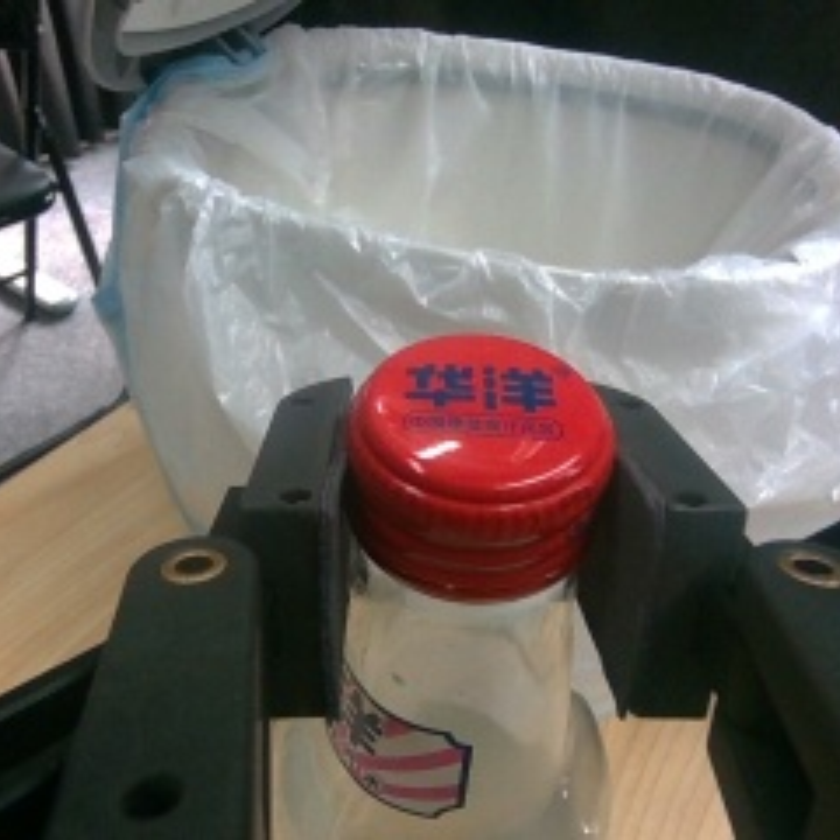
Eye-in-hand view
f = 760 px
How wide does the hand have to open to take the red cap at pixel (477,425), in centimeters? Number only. 2.9
